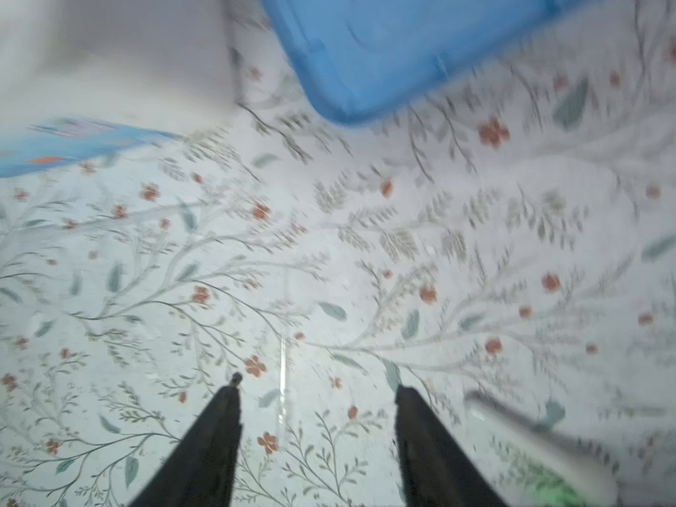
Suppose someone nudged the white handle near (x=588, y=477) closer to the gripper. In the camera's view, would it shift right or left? left
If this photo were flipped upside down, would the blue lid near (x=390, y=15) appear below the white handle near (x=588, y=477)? yes
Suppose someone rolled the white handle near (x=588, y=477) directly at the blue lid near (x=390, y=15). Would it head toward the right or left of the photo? left
